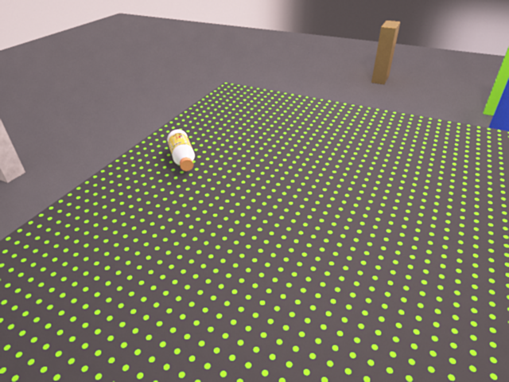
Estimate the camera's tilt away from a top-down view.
53°
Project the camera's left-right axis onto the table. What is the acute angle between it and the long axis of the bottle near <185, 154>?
71°
